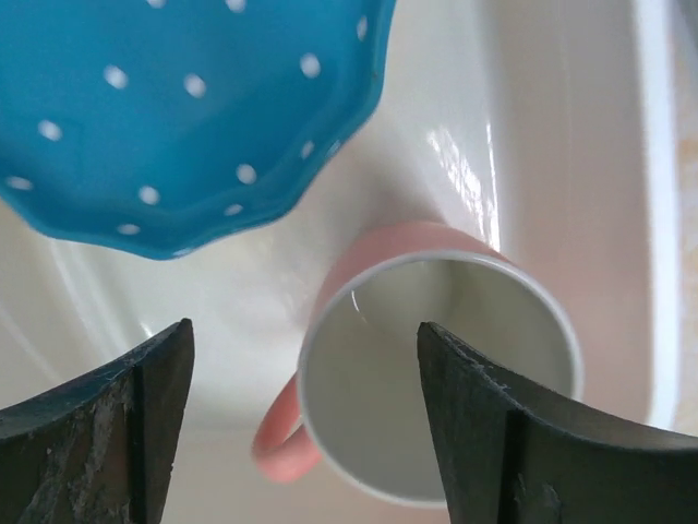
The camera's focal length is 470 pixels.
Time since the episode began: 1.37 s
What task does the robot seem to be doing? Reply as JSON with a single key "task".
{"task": "picking up the mug"}

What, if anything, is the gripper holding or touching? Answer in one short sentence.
The gripper doesn't appear to be holding anything, though one finger is over or at the mug's opening.

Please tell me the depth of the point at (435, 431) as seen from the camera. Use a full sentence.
The point at (435, 431) lies at roughly 129 millimetres from the camera.

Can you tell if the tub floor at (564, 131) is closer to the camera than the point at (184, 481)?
Yep

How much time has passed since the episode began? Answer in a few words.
1.37 seconds

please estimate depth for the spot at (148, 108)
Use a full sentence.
The spot at (148, 108) appears at a camera distance of 186 millimetres.

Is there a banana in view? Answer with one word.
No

